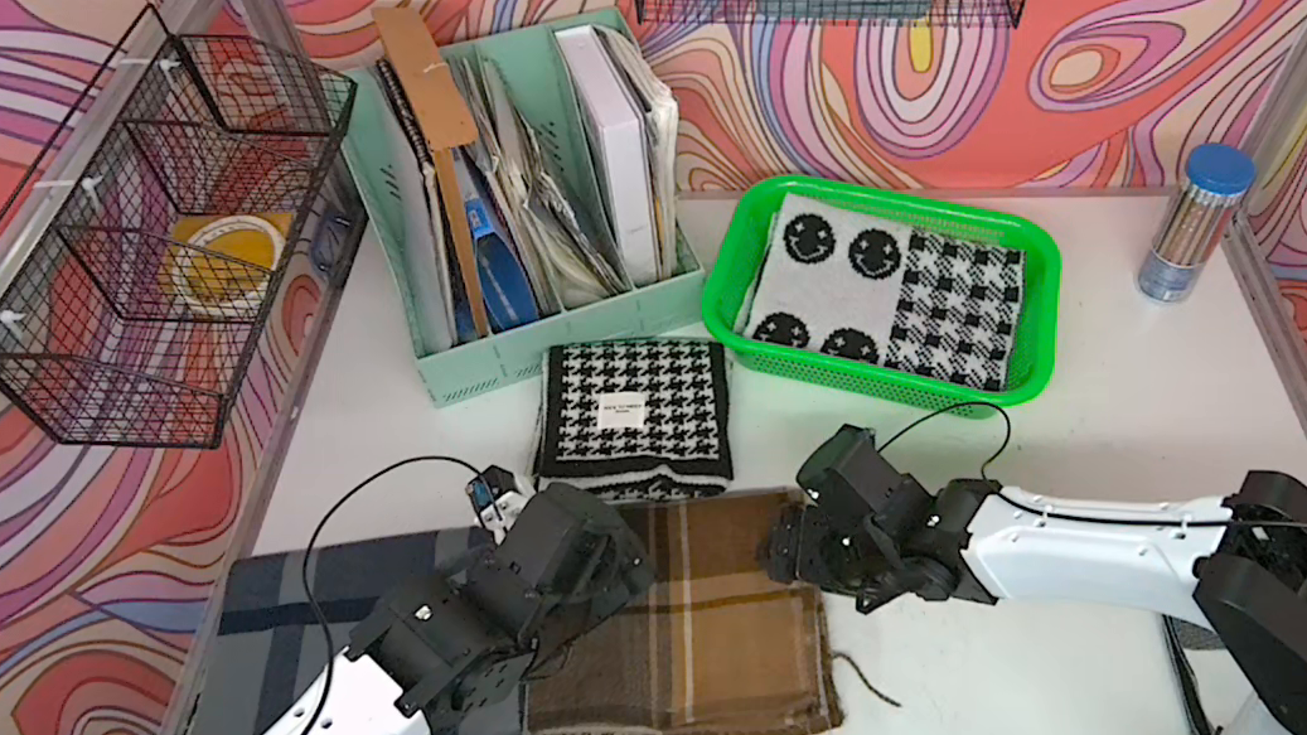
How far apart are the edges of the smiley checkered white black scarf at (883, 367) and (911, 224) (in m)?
0.181
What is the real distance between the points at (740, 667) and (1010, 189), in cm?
72.8
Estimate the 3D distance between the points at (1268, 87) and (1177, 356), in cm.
36.2
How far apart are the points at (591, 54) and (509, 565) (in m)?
0.592
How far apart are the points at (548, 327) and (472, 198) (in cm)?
16.2
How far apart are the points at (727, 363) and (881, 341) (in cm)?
17.1
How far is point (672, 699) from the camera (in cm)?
80.2
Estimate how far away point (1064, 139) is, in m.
1.206
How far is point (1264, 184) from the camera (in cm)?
121.5
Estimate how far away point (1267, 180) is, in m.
1.209
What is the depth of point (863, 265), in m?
1.086
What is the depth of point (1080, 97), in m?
1.152
